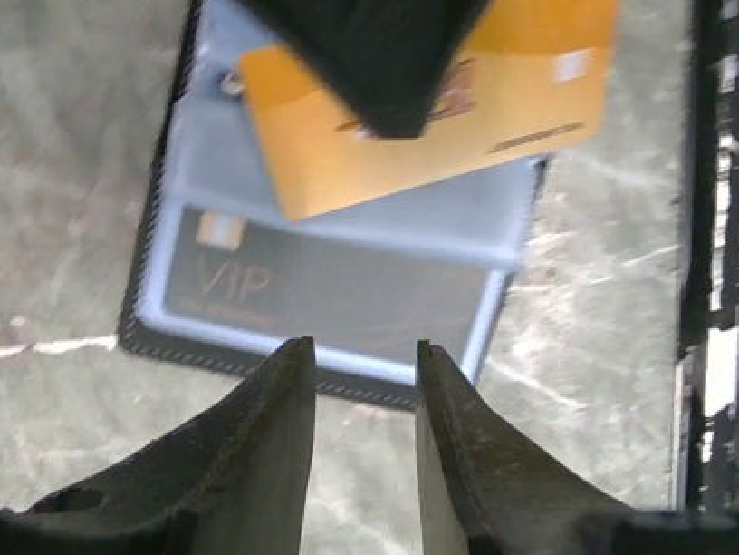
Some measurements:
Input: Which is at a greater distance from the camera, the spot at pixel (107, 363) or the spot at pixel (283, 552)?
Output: The spot at pixel (107, 363).
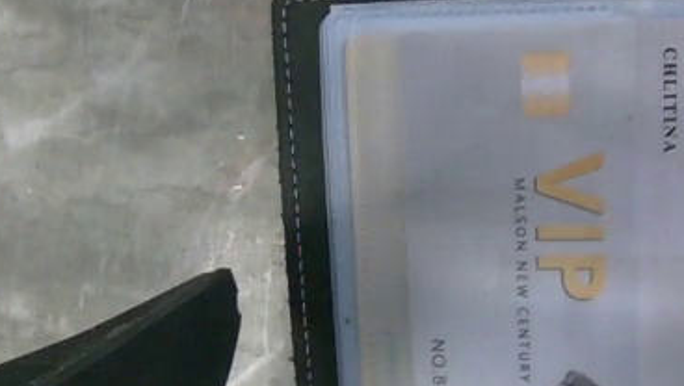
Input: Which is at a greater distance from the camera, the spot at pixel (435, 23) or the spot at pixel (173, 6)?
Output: The spot at pixel (173, 6).
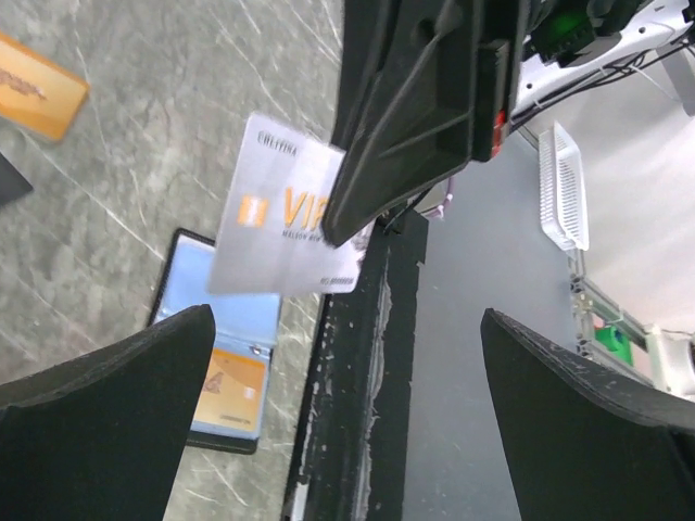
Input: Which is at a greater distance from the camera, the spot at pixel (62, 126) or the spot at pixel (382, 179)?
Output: The spot at pixel (62, 126).
